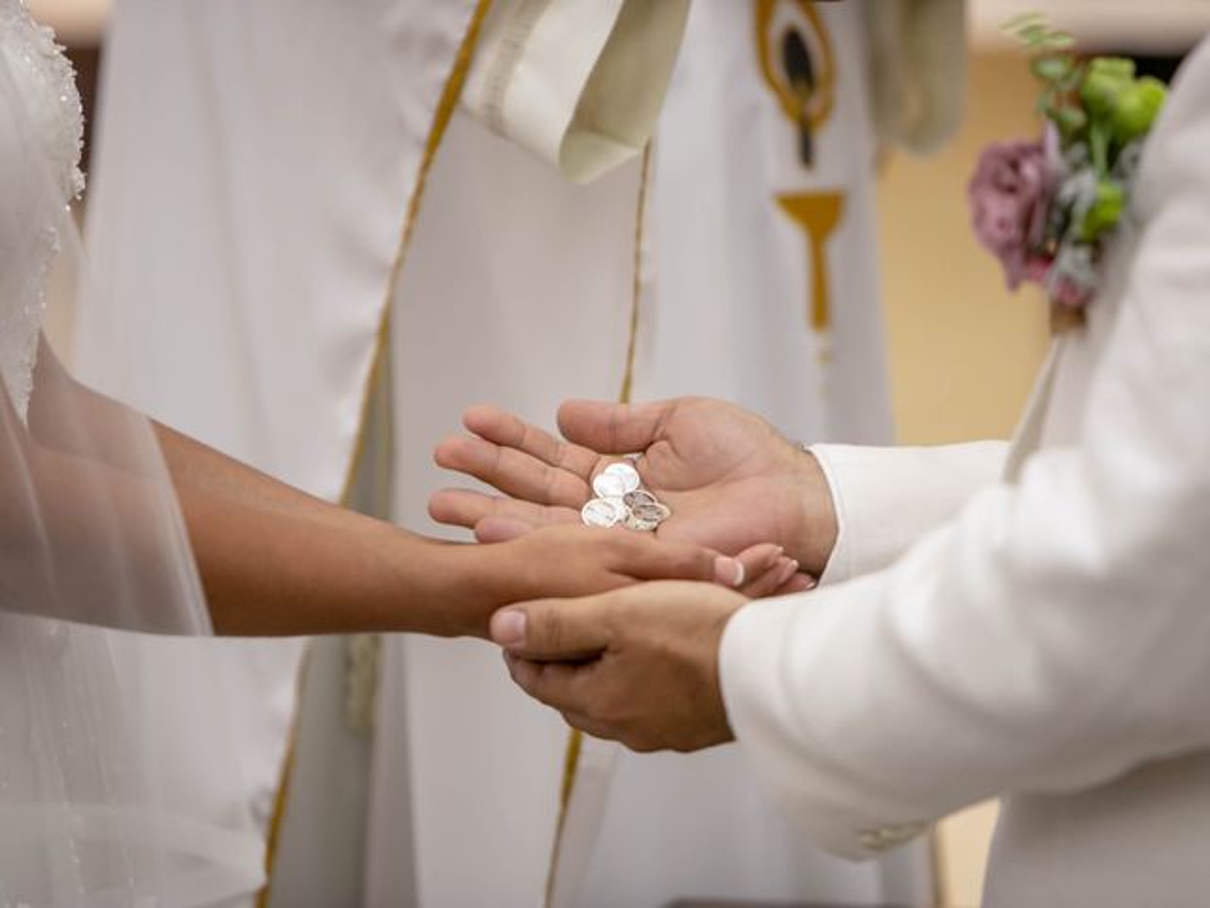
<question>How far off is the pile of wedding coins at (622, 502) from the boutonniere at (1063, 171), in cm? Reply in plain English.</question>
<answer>The Euclidean distance from the boutonniere at (1063, 171) to the pile of wedding coins at (622, 502) measures 35.0 cm.</answer>
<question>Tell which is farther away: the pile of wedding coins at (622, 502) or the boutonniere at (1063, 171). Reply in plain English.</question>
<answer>Ranking the pile of wedding coins at (622, 502) and the boutonniere at (1063, 171) by depth, the farther comes out as the pile of wedding coins.</answer>
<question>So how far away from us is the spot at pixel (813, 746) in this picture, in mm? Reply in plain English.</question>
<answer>Along the camera's viewing axis, the spot at pixel (813, 746) is 1102 mm out.</answer>
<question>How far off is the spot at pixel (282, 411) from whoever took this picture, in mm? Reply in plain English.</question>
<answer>The range from the camera to the spot at pixel (282, 411) is 1648 mm.</answer>
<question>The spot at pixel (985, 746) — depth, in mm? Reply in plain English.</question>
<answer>From the lens, the spot at pixel (985, 746) is about 1068 mm away.</answer>
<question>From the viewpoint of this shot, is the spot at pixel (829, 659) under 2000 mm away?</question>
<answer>yes</answer>
